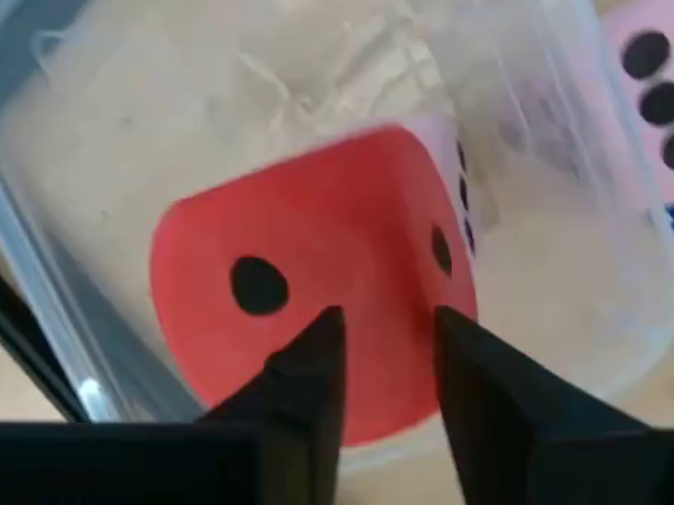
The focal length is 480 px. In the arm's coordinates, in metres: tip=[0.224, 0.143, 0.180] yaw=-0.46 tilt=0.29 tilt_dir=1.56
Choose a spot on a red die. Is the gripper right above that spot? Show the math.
Red die: at (290, 270)
Going straight down, the gripper lands at: (382, 328)
Error right in the image: about -0.022 m
Error up in the image: about 0.013 m
Image right, in the arm's axes = (cos(yaw), sin(yaw)) = (cos(-0.46), sin(-0.46)) = (0.896, -0.444)
Image up, in the arm's axes = (-sin(yaw), cos(yaw)) = (0.444, 0.896)
Move = error right * image right + error up * image up = -0.022 * (0.896, -0.444) + 0.013 * (0.444, 0.896) = (-0.014, 0.021) m
Target = tip + move = (0.224, 0.143) + (-0.014, 0.021) = (0.210, 0.164) m
Length of the move = sqrt((-0.014)^2 + 0.021^2) = 0.025 m
Lined up (within 0.02 m)? 0.025 >= 0.02, so no
